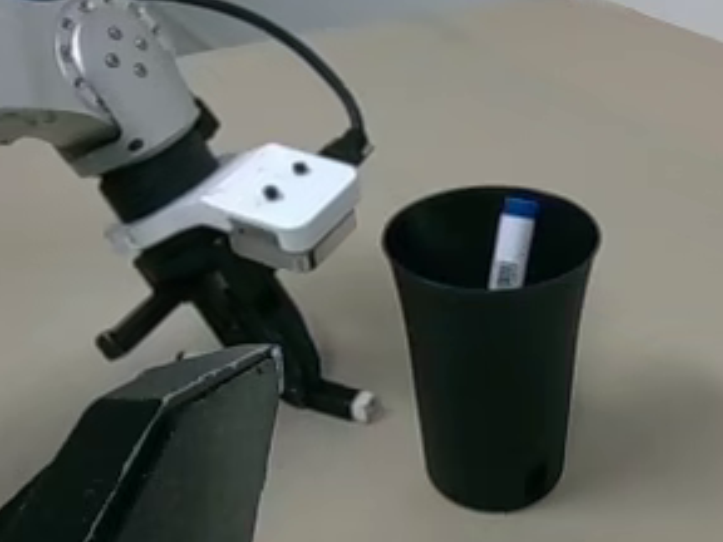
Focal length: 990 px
distance from camera to pixel (387, 533):
382 mm
depth at the blue-capped marker seen at (513, 239):
375 mm
pixel (593, 440) z-depth:
414 mm
pixel (606, 450) distance from lens:
407 mm
pixel (676, 324) depth (from camera):
481 mm
additional distance pixel (674, 1) beyond pixel (520, 232):
457 mm
pixel (674, 1) to the blue-capped marker seen at (513, 239) dist:
551 mm
straight-line distance pixel (676, 324) to pixel (606, 450):
104 mm
